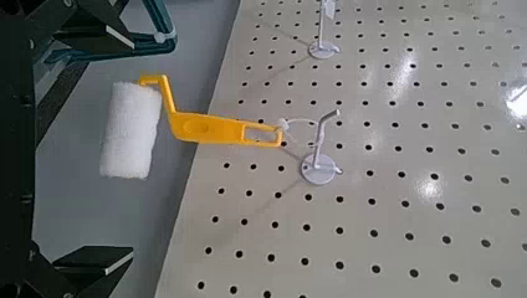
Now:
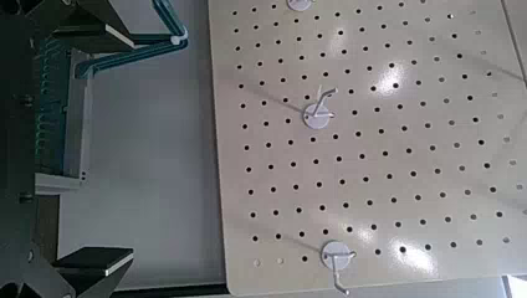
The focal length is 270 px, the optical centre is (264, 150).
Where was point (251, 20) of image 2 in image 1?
[267, 60]
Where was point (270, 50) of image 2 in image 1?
[279, 90]
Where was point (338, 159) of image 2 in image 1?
[338, 231]
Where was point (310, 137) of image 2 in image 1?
[304, 193]
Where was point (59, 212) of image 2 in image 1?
out of view
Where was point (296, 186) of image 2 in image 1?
[272, 258]
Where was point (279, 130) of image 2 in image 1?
[267, 178]
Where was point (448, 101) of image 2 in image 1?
[507, 181]
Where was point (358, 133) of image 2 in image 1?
[371, 201]
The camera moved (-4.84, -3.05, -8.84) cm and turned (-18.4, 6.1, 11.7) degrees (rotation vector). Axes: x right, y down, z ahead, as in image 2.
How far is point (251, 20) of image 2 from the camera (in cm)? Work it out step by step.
Match in image 1: (267, 60)
Lens distortion: small
With the camera's turn undone = (267, 60) rotated by (18.4, -6.1, -11.7) degrees = (204, -48)
Disparity in y = -48 - 20 = -68 px
Pixels from centre = -48 - 150 = -198 px
Depth = (focal length * move down - pixels from centre * move ahead) / disparity = (270 * (-3.05) - (-198) * (-8.84)) / (-68) = (-823.5 - 1750.32) / (-68) = -2573.82 / (-68) = 37.9 cm
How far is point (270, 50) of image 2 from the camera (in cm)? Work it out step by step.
Match in image 1: (279, 90)
Lens distortion: small
With the camera's turn undone = (279, 90) rotated by (18.4, -6.1, -11.7) degrees = (226, -10)
Disparity in y = -10 - 50 = -60 px
Pixels from centre = -10 - 150 = -160 px
Depth = (focal length * move down - pixels from centre * move ahead) / disparity = (270 * (-3.05) - (-160) * (-8.84)) / (-60) = (-823.5 - 1414.4) / (-60) = -2237.9 / (-60) = 37.3 cm
